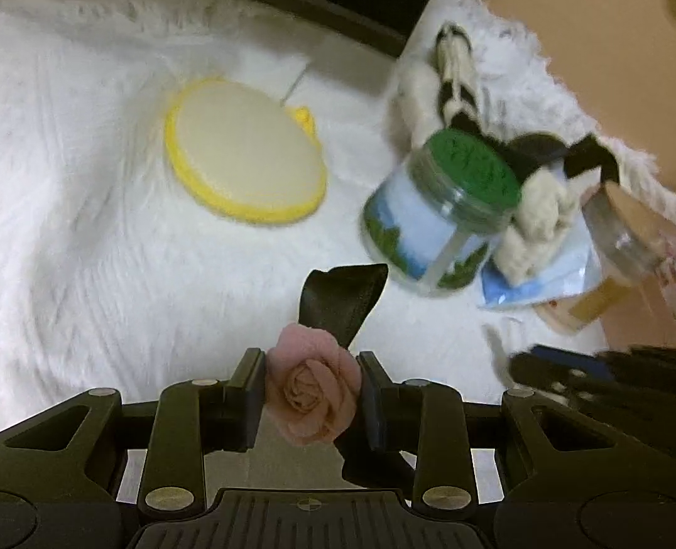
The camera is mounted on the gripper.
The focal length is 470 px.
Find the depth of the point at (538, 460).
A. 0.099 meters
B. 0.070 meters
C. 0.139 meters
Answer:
B
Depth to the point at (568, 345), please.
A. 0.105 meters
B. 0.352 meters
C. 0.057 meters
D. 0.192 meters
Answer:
B
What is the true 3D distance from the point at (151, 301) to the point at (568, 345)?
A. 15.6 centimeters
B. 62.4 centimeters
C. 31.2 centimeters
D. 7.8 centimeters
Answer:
C
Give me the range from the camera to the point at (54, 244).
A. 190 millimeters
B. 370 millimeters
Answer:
A
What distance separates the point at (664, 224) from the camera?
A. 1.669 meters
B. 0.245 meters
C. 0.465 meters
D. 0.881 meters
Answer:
C
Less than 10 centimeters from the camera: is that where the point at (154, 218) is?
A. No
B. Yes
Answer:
A
